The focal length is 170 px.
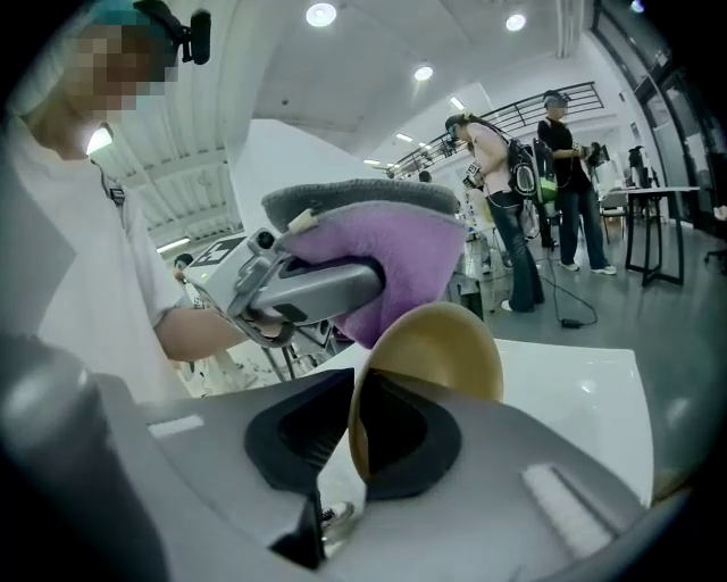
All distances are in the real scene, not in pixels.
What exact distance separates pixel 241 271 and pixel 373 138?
8.226 m

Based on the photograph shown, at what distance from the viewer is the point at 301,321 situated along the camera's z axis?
122 mm

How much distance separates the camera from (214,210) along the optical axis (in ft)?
9.043

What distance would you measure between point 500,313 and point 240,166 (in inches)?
110.39

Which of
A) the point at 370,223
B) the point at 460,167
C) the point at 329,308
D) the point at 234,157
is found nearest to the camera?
the point at 370,223

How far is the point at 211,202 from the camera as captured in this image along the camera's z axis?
2.503m

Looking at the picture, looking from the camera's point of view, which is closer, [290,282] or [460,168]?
[290,282]

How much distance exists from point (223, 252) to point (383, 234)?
0.149m

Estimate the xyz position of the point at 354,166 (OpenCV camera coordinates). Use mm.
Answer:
(-87, -2589, 3327)

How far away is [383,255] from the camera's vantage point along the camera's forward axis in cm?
9.3

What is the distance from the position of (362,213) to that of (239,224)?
483.4 cm

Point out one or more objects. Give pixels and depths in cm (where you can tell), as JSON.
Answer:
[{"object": "tan bowl", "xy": [446, 342]}, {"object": "cloth", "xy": [401, 266], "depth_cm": 9.4}]

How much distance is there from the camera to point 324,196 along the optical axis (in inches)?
3.74

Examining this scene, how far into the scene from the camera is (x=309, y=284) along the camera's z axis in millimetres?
104

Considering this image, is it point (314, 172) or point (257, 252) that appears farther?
point (314, 172)

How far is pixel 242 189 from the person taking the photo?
1.385m

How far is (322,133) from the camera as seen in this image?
504.3cm

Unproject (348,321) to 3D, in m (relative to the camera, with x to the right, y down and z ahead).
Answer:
(-0.008, 0.026, 0.120)
